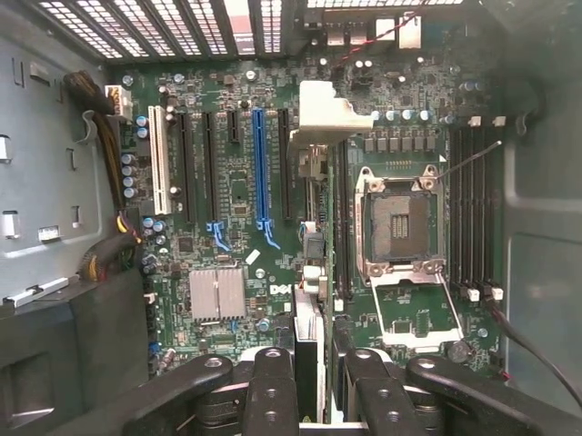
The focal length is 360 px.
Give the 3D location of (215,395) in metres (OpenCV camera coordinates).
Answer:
(-0.019, 0.045, 0.093)

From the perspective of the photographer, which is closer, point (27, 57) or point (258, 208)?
point (27, 57)

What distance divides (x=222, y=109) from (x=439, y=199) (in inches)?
7.83

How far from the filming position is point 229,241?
304mm

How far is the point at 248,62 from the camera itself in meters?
0.29

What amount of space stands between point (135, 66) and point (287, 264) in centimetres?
20.7

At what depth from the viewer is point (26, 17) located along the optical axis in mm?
200

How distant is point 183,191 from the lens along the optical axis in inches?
11.67

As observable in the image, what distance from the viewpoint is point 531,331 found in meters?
0.28

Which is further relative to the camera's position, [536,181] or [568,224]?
[536,181]

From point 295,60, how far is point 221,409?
273 millimetres

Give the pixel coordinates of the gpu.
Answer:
(308,318)

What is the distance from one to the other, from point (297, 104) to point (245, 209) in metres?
0.10

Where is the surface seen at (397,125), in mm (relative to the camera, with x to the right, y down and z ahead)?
(91, -81, 300)

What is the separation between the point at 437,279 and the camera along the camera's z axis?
0.984 feet

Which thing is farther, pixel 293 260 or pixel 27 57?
pixel 293 260

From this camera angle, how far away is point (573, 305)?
24.1 cm

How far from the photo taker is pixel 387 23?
26.6 centimetres

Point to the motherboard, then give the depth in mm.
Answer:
(227, 245), 304 mm
